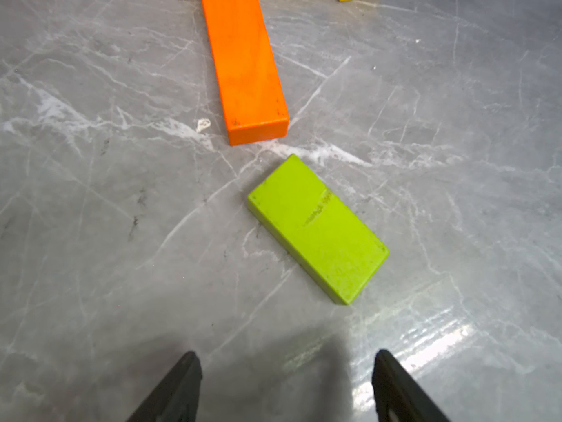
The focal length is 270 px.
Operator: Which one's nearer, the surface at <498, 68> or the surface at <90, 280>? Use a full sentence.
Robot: Of the surface at <498, 68> and the surface at <90, 280>, the camera is closer to the surface at <90, 280>.
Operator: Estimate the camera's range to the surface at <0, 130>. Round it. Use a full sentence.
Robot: Measured from the camera, the surface at <0, 130> is 0.13 metres away.
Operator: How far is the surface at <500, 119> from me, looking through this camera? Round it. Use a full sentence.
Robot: The depth at the surface at <500, 119> is 0.15 metres.
